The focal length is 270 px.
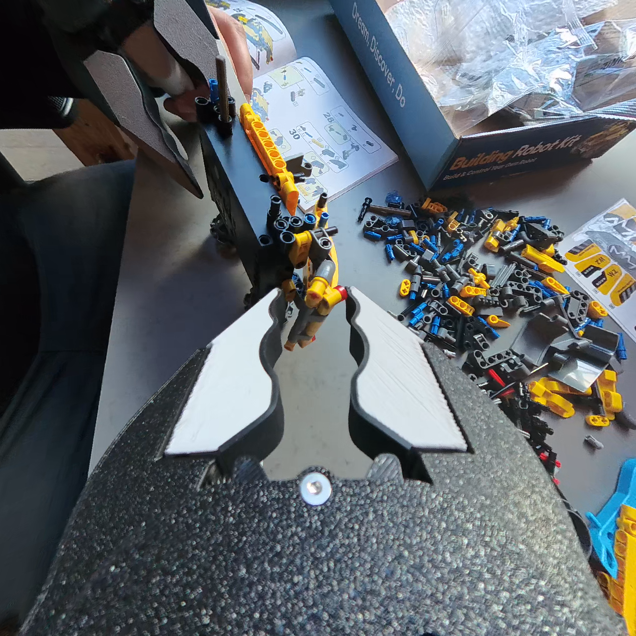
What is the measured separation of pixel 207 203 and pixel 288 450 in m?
0.230

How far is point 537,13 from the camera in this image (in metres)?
0.271

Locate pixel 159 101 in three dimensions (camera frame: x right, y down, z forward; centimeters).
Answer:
(-16.9, -23.0, 28.4)

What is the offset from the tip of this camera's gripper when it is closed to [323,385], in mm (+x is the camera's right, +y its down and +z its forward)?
(5, 67, 56)

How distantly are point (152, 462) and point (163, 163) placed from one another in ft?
0.670

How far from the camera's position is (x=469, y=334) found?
22.2 cm

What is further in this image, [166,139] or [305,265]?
[166,139]

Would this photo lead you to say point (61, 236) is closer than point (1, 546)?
No

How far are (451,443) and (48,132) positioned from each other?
178.3 cm

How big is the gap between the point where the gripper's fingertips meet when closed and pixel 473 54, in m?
0.377

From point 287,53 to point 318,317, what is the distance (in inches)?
13.95

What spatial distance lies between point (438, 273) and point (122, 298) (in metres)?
0.269

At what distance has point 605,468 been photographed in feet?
0.666

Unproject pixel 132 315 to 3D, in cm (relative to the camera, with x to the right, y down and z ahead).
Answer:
(-15.0, -0.2, 21.6)

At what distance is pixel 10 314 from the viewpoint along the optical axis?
0.861ft

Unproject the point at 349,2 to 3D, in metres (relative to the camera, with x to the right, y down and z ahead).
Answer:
(0.036, -0.356, 0.301)

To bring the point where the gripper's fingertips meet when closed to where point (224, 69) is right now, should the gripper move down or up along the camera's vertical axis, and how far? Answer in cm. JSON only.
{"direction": "up", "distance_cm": 10.9}

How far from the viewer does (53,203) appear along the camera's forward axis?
1.082 ft

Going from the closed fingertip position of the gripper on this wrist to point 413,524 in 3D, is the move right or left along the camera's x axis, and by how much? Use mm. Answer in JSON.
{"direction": "right", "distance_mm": 17}

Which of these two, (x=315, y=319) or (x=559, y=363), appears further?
(x=559, y=363)

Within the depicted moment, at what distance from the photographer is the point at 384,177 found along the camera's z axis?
0.911ft

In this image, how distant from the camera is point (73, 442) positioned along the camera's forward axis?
0.879 feet

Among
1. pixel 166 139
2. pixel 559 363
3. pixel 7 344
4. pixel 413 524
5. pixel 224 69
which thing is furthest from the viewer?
pixel 7 344

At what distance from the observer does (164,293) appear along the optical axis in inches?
8.80

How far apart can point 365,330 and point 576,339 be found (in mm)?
235

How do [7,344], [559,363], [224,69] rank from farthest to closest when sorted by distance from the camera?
[7,344]
[559,363]
[224,69]

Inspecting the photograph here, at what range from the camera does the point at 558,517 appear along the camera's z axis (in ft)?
0.168
